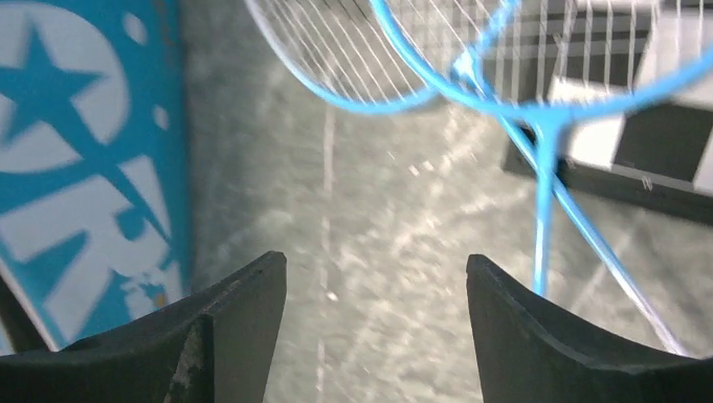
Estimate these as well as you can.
Depth reading at the surface at (98,137)?
Answer:
~0.329m
The surface at (260,218) closer than the surface at (417,398)? Return a boolean.
Answer:
false
Estimate the camera's range to the surface at (536,278).
Answer:
~0.229m
Depth estimate for the surface at (61,81), please.
Answer:
~0.304m
How far is the surface at (448,311) from where the picture was taken?
Answer:
~0.294m
Depth to the surface at (682,207), please.
Answer:
~0.195m
how far the surface at (682,207) from the surface at (260,218)
Answer:
~0.293m
distance the surface at (536,278) and the surface at (417,398)
Answer:
~0.144m
